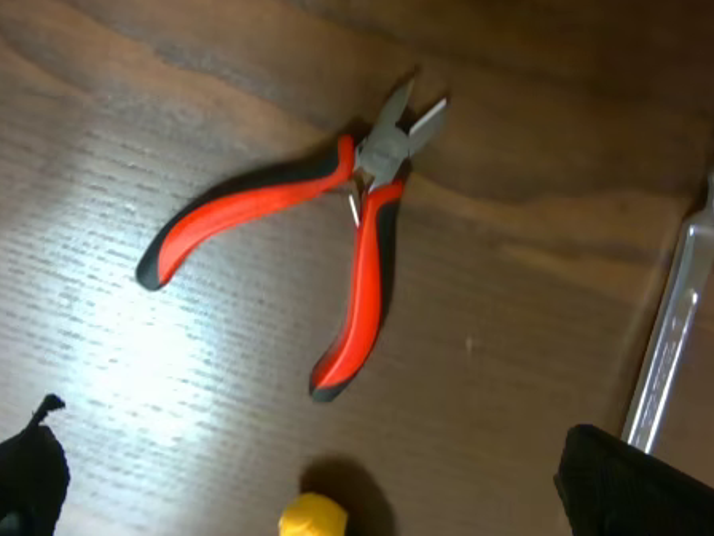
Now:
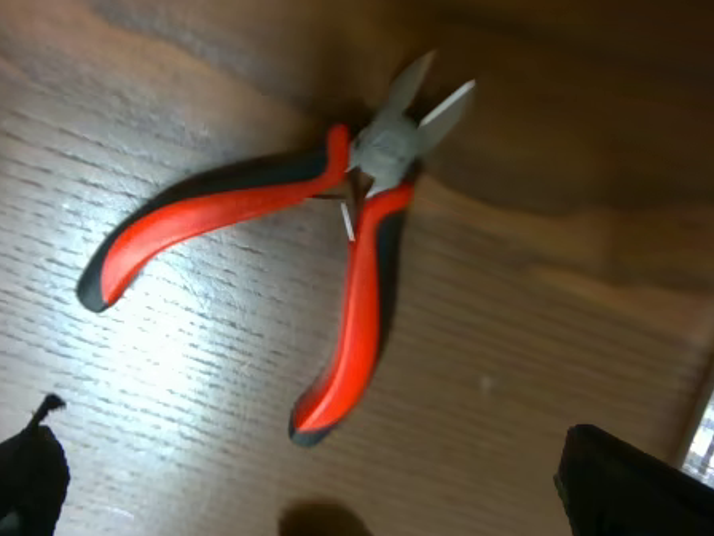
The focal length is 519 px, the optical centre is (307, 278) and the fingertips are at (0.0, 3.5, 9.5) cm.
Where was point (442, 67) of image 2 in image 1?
[422, 89]
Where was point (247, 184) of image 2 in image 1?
[274, 183]
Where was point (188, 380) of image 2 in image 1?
[223, 352]
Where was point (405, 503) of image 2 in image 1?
[407, 456]
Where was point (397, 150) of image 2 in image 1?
[391, 154]
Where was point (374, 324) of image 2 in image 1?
[377, 297]
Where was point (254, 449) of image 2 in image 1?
[278, 411]
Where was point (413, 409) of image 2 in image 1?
[411, 371]
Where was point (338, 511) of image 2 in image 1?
[351, 466]
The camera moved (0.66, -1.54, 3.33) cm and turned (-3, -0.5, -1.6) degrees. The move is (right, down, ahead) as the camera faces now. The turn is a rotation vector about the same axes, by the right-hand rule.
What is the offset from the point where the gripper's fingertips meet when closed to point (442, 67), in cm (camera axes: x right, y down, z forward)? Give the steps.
Match in image 1: (422, 89)
Lens distortion: small
Without the rotation = (422, 89) rotated by (3, 0.5, 1.6) degrees = (435, 61)
Disparity in x = 435 - 442 = -7 px, too small to triangulate
Estimated depth ≈ 12.0 cm
Right of the camera = (x - centre x) * depth / focal length = (442 - 307) * 12.0 / 519 = 3.1 cm
Down from the camera = (y - centre y) * depth / focal length = (67 - 278) * 12.0 / 519 = -4.9 cm
Offset = (right, down, depth) - fingertips = (3.1, -4.9, 12.0) - (0.0, 3.5, 9.5) = (3.1, -8.4, 2.5) cm
Would closing now pinch that exact spot? no
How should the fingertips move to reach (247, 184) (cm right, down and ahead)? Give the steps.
Match in image 1: (274, 183)
Lens distortion: small
Without the rotation = (274, 183) rotated by (3, 0.5, 1.6) degrees = (281, 154)
Disparity in x = 281 - 247 = 34 px
Pixels from centre = 281 - 307 = -26 px
Depth = (focal length * move right - pixels from centre * move ahead) / disparity = (519 * 0.66 - (-26) * 3.33) / 34 = (342.54 - (-86.58)) / 34 = 429.12 / 34 = 12.6 cm
Right of the camera = (x - centre x) * depth / focal length = (247 - 307) * 12.6 / 519 = -1.5 cm
Down from the camera = (y - centre y) * depth / focal length = (184 - 278) * 12.6 / 519 = -2.3 cm
Offset = (right, down, depth) - fingertips = (-1.5, -2.3, 12.6) - (0.0, 3.5, 9.5) = (-1.5, -5.8, 3.1) cm
Would closing now pinch that exact spot? no
